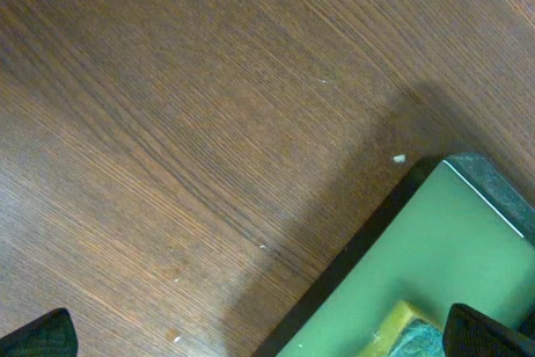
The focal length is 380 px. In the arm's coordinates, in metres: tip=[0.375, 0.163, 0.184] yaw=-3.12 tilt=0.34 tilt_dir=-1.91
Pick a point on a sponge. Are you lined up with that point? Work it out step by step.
Sponge: at (402, 355)
Where the gripper would land: (230, 202)
Error right in the image ≈ 0.133 m
Error up in the image ≈ -0.118 m
Image right, in the arm's axes = (cos(yaw), sin(yaw)) = (cos(-3.12), sin(-3.12)) = (-1.000, -0.022)
Image up, in the arm's axes = (-sin(yaw), cos(yaw)) = (0.022, -1.000)
Move = error right * image right + error up * image up = 0.133 * (-1.000, -0.022) + (-0.118) * (0.022, -1.000) = (-0.136, 0.115) m
New position = tip + move = (0.375, 0.163) + (-0.136, 0.115) = (0.239, 0.278) m
Distance to move = sqrt((-0.136)^2 + 0.115^2) = 0.178 m
Lined up (within 0.02 m)? 0.178 >= 0.02, so no
